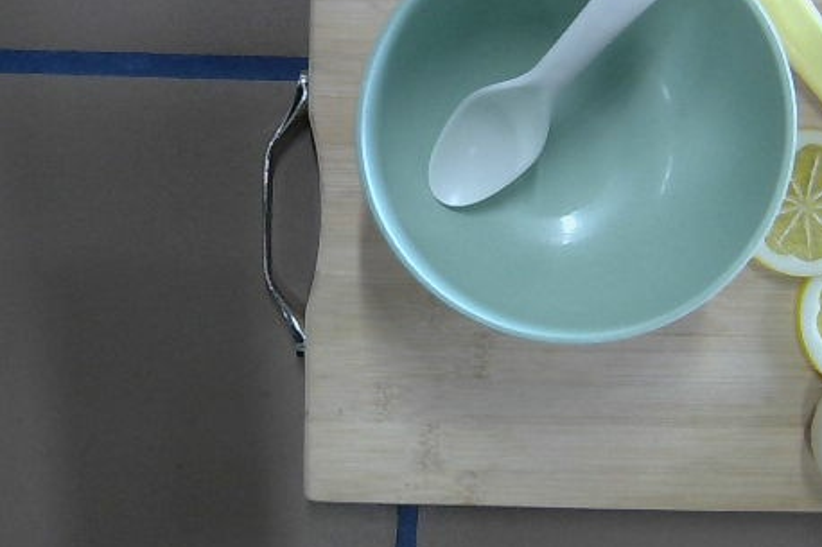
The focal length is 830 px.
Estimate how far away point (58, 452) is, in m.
0.358
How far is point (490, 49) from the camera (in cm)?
30.8
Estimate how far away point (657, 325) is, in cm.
26.2
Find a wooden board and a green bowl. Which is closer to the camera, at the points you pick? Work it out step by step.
Wooden board: pixel (433, 408), depth ≈ 34.2 cm
Green bowl: pixel (648, 201), depth ≈ 30.3 cm
Comparison: 30.3 < 34.2
Closer: green bowl
